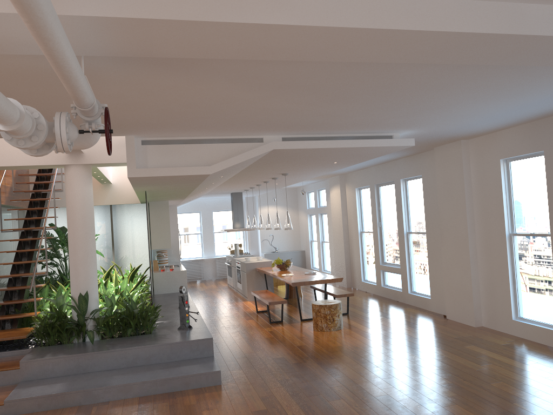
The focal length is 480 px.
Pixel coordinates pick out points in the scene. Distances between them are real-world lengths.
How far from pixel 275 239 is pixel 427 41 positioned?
41.6 feet

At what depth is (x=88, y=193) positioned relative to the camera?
607 centimetres

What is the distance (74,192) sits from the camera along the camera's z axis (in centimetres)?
598

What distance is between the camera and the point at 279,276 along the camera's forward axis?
8582mm

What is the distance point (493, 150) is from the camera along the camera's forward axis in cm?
648

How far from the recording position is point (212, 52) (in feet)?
8.38

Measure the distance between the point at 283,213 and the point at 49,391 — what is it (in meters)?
10.8

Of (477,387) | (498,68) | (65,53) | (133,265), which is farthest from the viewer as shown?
(133,265)

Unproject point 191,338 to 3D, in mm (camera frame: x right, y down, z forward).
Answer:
(-1010, 1565, 5724)

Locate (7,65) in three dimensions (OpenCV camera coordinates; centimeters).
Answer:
(-156, -82, 278)

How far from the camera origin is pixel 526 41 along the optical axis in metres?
2.70

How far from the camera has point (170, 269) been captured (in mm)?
9999

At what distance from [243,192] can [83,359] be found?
26.3 ft

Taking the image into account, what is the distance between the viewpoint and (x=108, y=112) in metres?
2.63

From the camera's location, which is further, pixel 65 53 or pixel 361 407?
pixel 361 407

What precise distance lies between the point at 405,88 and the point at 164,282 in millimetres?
7230

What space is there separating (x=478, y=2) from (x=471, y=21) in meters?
0.11

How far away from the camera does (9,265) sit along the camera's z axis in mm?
8502

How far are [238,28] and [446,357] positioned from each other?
185 inches

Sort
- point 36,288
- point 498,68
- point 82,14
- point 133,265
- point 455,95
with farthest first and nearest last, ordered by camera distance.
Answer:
point 133,265 > point 36,288 > point 455,95 > point 498,68 > point 82,14

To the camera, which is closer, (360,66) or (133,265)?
(360,66)

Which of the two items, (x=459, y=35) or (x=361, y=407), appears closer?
(x=459, y=35)

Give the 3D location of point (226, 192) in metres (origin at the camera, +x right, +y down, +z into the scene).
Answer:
(-1.32, -0.39, 12.49)
